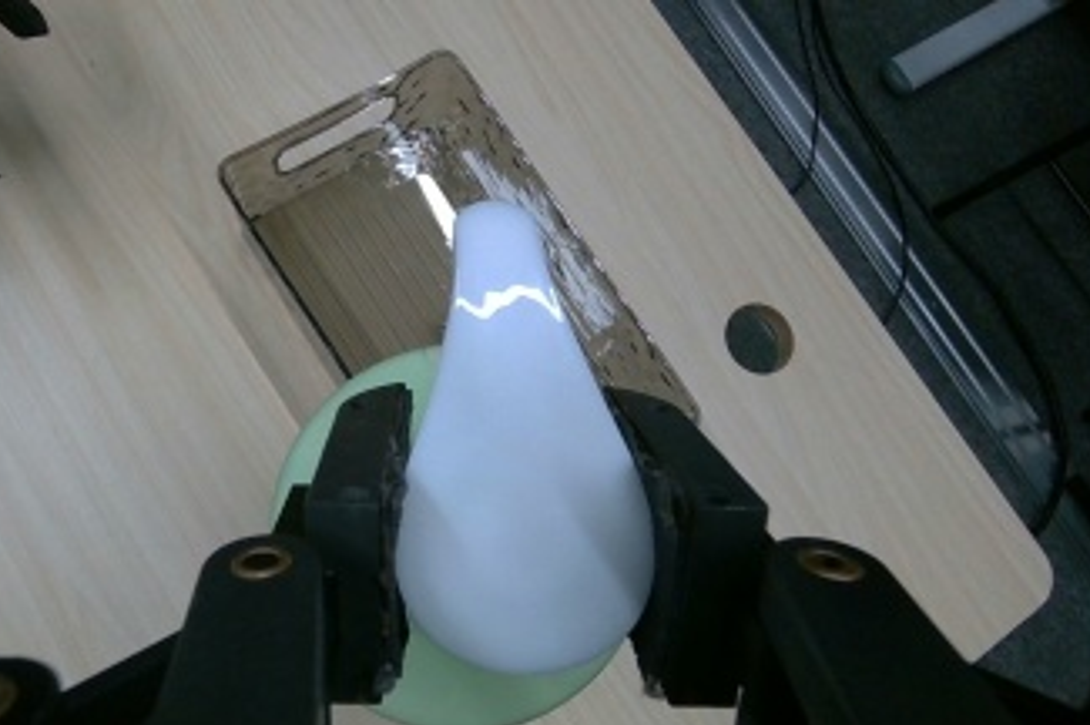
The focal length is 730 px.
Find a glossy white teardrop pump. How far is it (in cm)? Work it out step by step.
Pixel: (524, 532)
Edges: (422, 428), (625, 451)
Apparent span = √((625 - 422)² + (451 - 428)²) = 204 px
Real span ≈ 2.6 cm
Distance from the camera = focal length · real span / apparent span = 730 · 2.6 / 204 = 9.3 cm
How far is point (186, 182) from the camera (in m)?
0.471
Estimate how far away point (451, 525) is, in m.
0.088
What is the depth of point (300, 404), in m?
0.452
